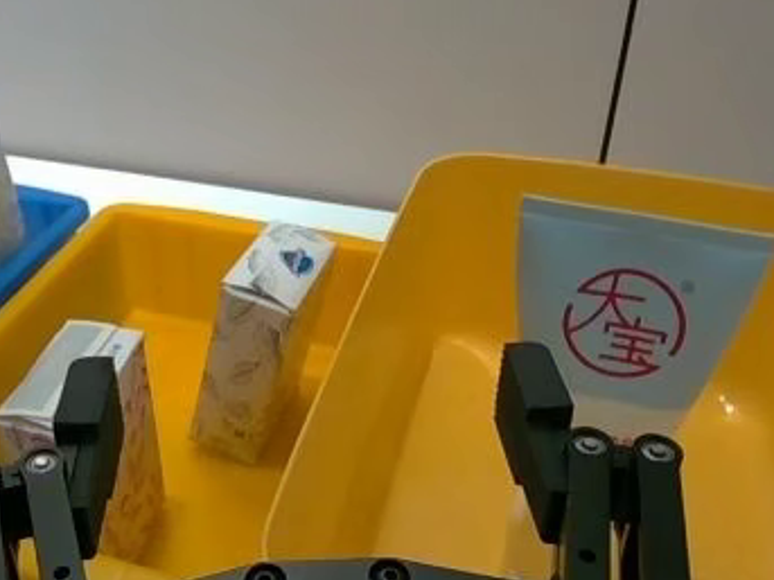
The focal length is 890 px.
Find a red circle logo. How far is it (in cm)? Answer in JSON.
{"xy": [623, 321], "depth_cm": 28.4}
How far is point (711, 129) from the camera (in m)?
0.53
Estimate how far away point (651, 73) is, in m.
0.52
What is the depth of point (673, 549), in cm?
13.3
